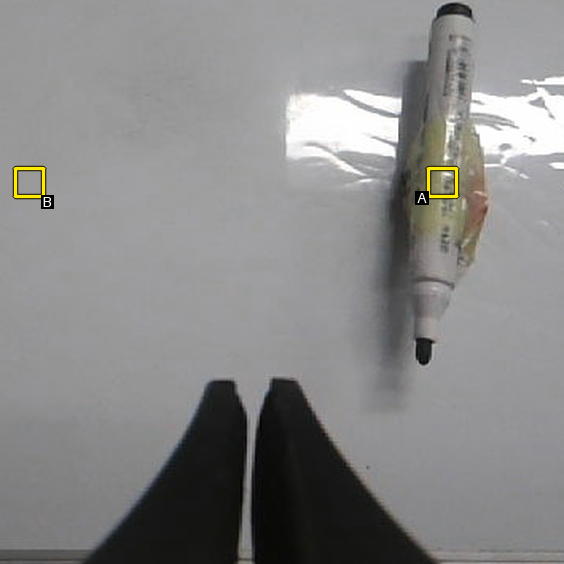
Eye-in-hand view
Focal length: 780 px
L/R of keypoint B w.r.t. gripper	Left
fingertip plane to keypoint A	14.3 cm
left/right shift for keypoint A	6.4 cm to the right
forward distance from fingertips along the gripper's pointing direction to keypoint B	16.4 cm
